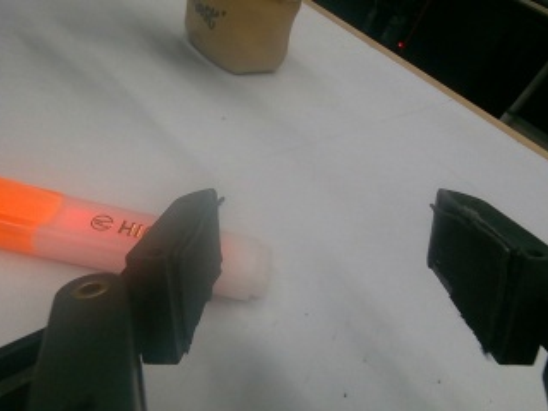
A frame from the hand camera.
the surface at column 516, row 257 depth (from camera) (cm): 6.5
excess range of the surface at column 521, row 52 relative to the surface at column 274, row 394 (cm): 123.9
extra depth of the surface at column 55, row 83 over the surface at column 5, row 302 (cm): 9.0
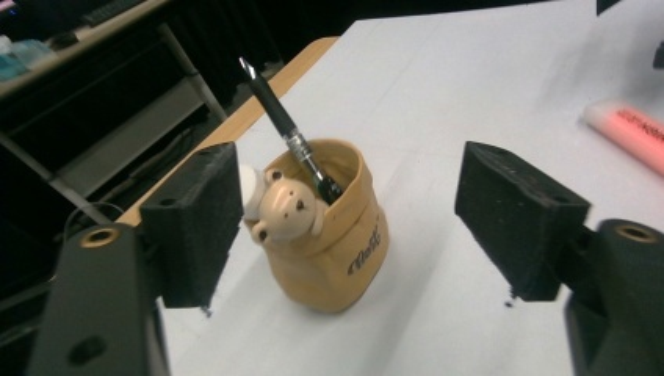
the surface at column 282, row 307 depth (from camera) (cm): 23.2
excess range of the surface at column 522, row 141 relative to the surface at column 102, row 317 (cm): 21.4
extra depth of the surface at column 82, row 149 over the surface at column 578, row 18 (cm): 104.6
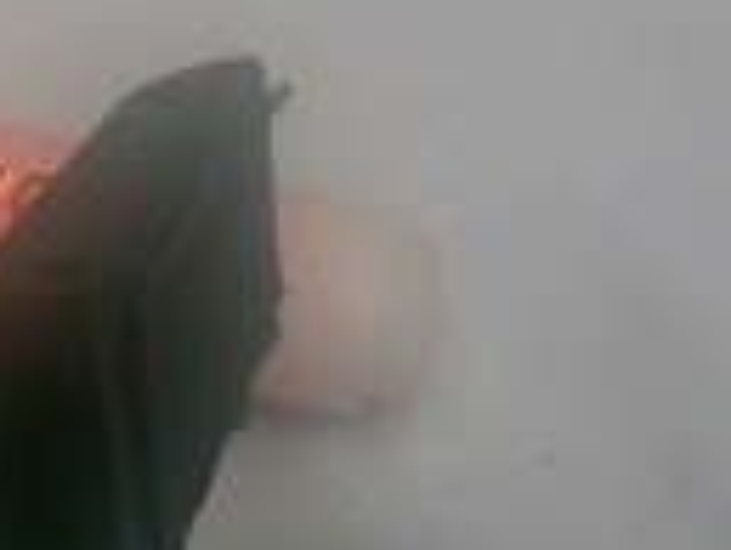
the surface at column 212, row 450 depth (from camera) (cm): 8.8
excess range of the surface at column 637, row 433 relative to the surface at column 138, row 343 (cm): 8.2
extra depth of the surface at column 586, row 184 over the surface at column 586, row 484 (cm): 3.1
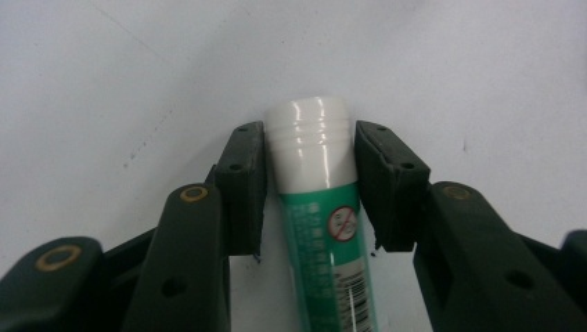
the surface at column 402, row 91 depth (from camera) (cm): 10.8
